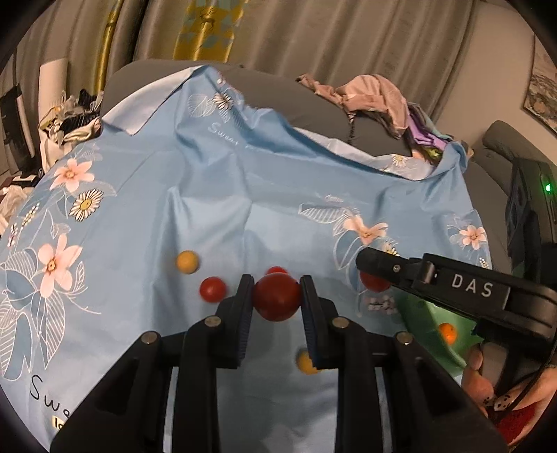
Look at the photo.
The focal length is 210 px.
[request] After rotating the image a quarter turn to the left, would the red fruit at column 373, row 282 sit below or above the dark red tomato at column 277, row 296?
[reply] Above.
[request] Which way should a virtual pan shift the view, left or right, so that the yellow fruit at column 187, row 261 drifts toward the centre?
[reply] Left.
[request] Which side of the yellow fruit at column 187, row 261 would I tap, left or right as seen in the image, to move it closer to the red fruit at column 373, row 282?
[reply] Left.
